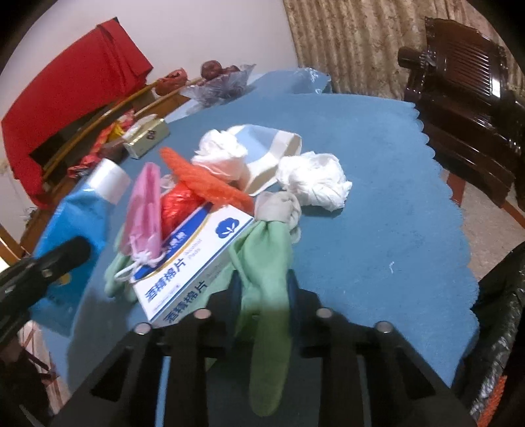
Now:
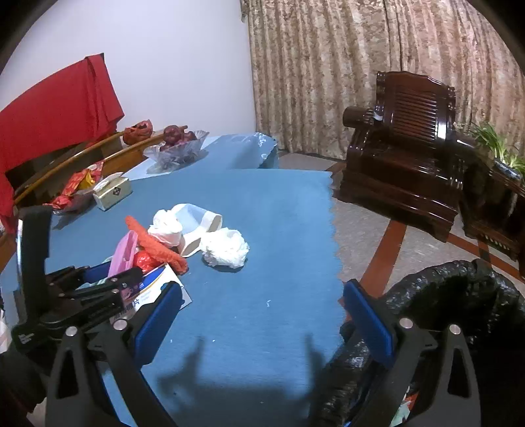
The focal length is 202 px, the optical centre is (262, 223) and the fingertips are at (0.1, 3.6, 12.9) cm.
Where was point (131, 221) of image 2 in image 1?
[168, 153]
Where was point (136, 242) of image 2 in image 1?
[170, 176]
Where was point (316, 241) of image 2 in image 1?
[425, 177]
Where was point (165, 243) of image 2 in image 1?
[219, 175]
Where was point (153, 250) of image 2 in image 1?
[201, 184]
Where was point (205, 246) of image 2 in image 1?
[288, 175]
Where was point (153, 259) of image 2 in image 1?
[201, 198]
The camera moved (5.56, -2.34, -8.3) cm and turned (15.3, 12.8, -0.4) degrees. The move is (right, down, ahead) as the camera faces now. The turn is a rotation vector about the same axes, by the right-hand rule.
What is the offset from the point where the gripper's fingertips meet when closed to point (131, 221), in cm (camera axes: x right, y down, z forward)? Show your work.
Same point in image 1: (168, 153)
Lens distortion: too large to triangulate
Estimated depth ≈ 26.5 cm
Right of the camera ≈ -20.4 cm
Down from the camera ≈ -0.3 cm
From the fingertips = (right, down, depth) - fingertips = (-20.4, -0.3, 26.5) - (0.1, 3.6, 12.9) = (-20.5, -3.9, 13.6) cm
Would the fingertips close on that exact spot? no
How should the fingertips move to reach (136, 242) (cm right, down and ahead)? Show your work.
Same point in image 1: (170, 176)
Lens distortion: too large to triangulate
Estimated depth ≈ 23.1 cm
Right of the camera ≈ -16.8 cm
Down from the camera ≈ 2.4 cm
From the fingertips = (right, down, depth) - fingertips = (-16.8, 2.4, 23.1) - (0.1, 3.6, 12.9) = (-16.9, -1.2, 10.2) cm
Would the fingertips close on that exact spot? no
